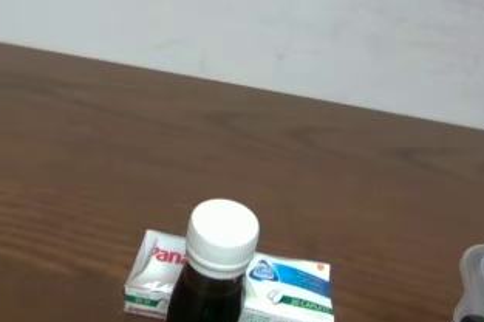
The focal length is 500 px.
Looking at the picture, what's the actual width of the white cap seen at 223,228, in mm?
29

